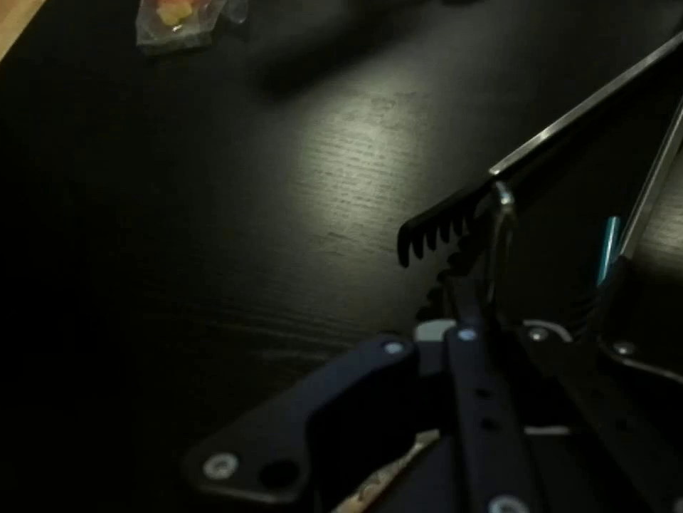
[request] Could you estimate how far the surface at (602, 103) is from the camera in cm? Format: JSON
[reply] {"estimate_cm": 34.1}
[request] Say the depth of the surface at (403, 324). [cm] Format: JSON
[reply] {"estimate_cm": 32.5}
[request] Please compute the straight-line distance between the surface at (213, 154) and the surface at (513, 300). [cm] Format: JSON
[reply] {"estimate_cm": 24.5}
[request] Who's farther from the camera here, the surface at (213, 154) or the surface at (513, 300)? Format: JSON
[reply] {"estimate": "surface at (213, 154)"}
[request] What distance separates the surface at (533, 169) from the surface at (244, 405) in cm? Format: JSON
[reply] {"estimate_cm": 24.3}
[request] Guess how far the surface at (244, 405) is from the lens. [cm] Format: JSON
[reply] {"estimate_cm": 32.7}
